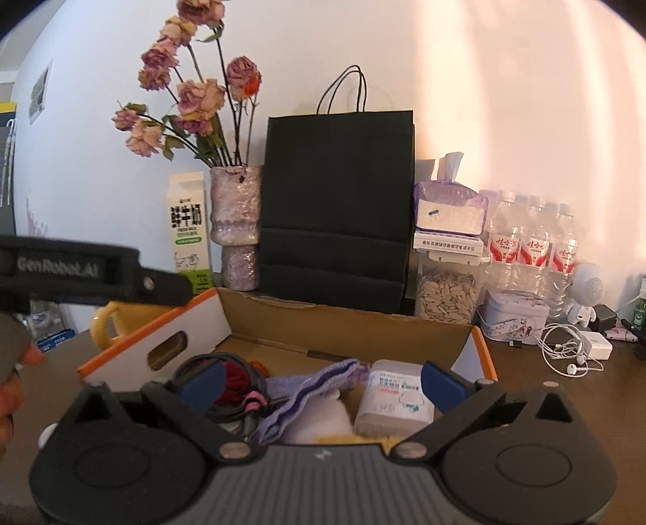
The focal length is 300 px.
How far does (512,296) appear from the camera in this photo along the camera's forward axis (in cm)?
41.9

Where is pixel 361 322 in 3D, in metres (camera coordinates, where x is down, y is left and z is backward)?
(0.035, -0.043, -0.336)

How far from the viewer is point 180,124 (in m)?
0.400

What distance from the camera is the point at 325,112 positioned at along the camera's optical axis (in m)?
0.511

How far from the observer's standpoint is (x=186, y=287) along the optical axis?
15.9cm

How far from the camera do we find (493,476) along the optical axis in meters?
0.043

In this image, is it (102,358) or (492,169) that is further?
(492,169)

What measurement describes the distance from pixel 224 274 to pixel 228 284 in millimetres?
22

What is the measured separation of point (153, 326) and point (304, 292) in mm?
289

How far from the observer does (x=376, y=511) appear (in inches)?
1.54

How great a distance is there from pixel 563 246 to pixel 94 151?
55.90 inches

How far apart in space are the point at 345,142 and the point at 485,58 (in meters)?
0.343

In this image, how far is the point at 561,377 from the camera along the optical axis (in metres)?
0.302

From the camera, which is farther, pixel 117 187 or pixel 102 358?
pixel 117 187

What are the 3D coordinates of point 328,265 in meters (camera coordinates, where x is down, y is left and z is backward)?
(-0.043, -0.008, -0.495)

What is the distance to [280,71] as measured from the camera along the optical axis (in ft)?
1.658

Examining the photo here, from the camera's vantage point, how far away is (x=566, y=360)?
334mm

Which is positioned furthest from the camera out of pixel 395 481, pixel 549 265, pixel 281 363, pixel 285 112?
pixel 285 112

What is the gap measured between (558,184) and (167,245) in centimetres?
95.9

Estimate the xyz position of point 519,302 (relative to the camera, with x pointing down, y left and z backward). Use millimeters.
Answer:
(16, -301, -393)

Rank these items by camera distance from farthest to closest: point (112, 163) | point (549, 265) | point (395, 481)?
point (112, 163), point (549, 265), point (395, 481)

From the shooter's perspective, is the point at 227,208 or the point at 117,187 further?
the point at 117,187

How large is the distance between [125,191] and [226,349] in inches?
30.06
